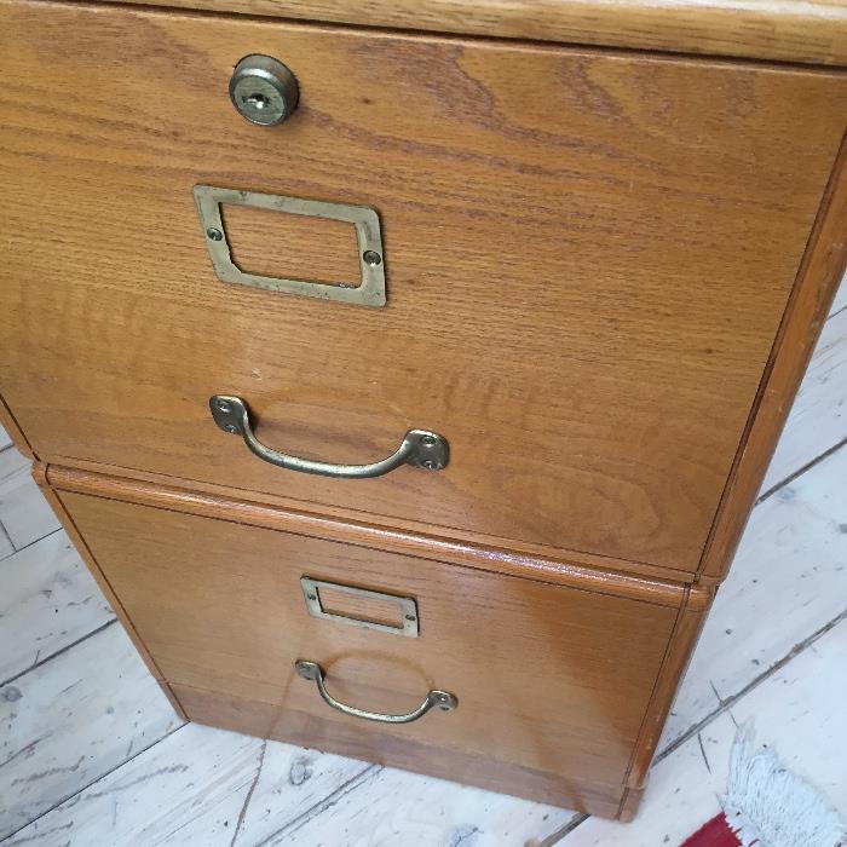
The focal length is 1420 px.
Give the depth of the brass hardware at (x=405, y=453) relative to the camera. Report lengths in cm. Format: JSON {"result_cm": 74.2}
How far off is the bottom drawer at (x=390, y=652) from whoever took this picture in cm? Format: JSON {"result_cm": 92.2}
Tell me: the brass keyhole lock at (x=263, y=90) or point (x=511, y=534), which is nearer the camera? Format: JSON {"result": "brass keyhole lock at (x=263, y=90)"}
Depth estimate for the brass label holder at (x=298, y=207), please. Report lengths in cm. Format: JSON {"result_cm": 64.6}
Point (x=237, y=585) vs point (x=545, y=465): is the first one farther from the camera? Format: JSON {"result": true}
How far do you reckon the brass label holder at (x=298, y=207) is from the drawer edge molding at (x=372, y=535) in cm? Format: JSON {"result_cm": 24.0}
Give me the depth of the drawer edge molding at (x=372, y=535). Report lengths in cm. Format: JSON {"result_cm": 81.9}
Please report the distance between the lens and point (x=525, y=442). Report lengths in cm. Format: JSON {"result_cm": 72.7}
